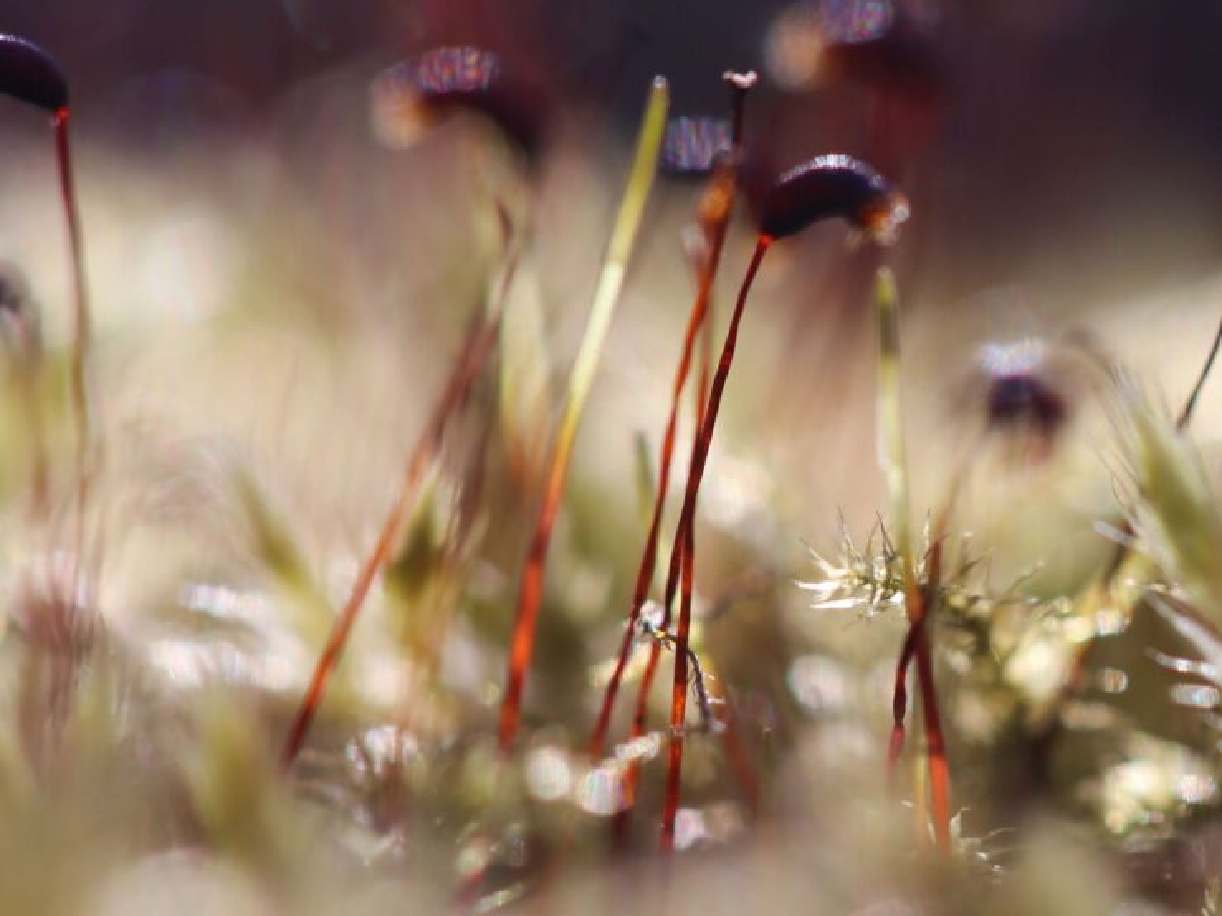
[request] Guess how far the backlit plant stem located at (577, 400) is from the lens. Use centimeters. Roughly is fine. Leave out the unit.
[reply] 4
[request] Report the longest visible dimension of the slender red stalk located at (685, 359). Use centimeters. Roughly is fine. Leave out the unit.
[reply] 1
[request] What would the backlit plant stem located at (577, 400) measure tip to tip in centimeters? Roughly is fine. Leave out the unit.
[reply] 1
